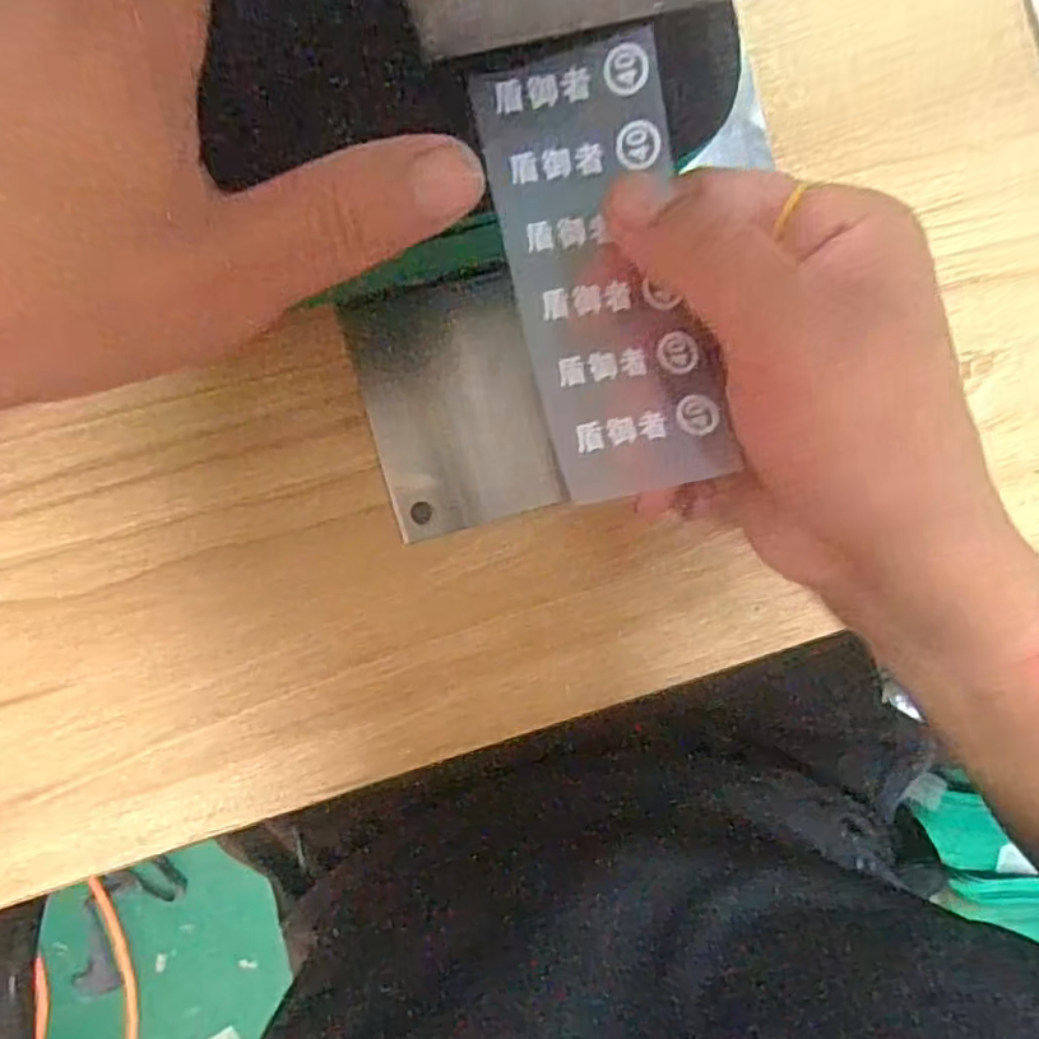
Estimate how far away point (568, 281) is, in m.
0.185
